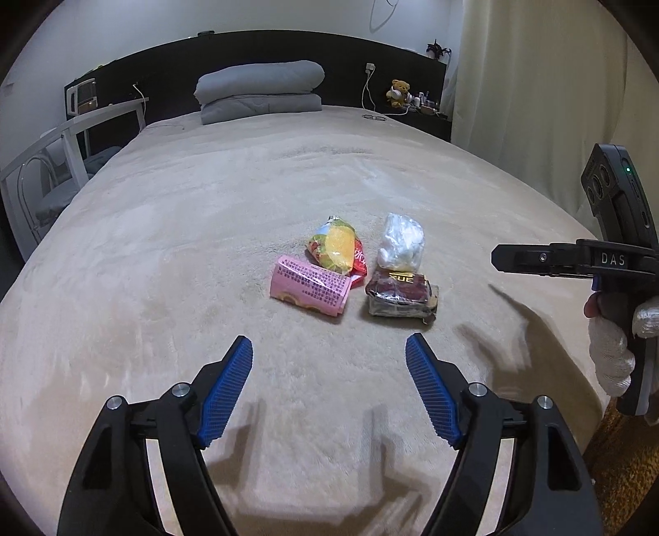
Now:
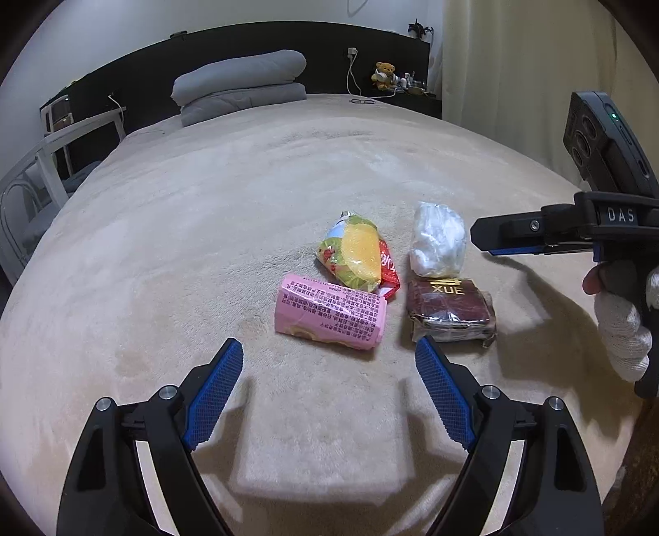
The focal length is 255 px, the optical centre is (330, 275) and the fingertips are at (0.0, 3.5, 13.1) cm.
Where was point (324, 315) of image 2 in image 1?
[305, 284]
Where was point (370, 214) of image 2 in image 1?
[353, 220]
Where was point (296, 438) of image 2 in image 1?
[275, 371]
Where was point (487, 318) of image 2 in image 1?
[425, 299]
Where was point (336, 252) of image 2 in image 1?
[321, 244]
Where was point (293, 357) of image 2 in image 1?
[280, 315]
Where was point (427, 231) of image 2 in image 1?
[390, 234]
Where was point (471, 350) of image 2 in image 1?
[415, 326]
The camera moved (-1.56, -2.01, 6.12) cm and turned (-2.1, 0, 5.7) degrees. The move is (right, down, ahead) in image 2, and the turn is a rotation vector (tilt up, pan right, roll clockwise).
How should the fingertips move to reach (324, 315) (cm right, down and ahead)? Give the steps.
Same point in image 1: (305, 284)
Lens distortion: small
With the camera's turn undone = (305, 284) rotated by (2.1, 0, -5.7) degrees = (306, 277)
Shift in y = 277 − 315 = -38 px
Pixels from centre = 277 − 275 = 2 px
Depth = (focal length × move down − pixels from centre × move ahead) / shift = (255 × (-2.01) − 2 × 6.12) / (-38) = (-512.55 − 12.24) / (-38) = -524.79 / (-38) = 13.8 cm
Right of the camera = (x − centre x) × depth / focal length = (324 − 330) × 13.8 / 255 = -0.3 cm
Down from the camera = (y − centre y) × depth / focal length = (315 − 275) × 13.8 / 255 = 2.2 cm
From the fingertips = (right, down, depth) − fingertips = (-0.3, 2.2, 13.8) − (0.0, 3.5, 13.1) = (-0.3, -1.3, 0.7) cm
Between the fingers? maybe
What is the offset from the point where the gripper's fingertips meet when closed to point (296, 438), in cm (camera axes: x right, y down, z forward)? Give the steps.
Same point in image 1: (275, 371)
Lens distortion: too large to triangulate
Estimated depth ≈ 11.3 cm
Right of the camera ≈ -1.8 cm
Down from the camera ≈ 8.6 cm
From the fingertips = (right, down, depth) − fingertips = (-1.8, 8.6, 11.3) − (0.0, 3.5, 13.1) = (-1.8, 5.1, -1.8) cm
Between the fingers? no
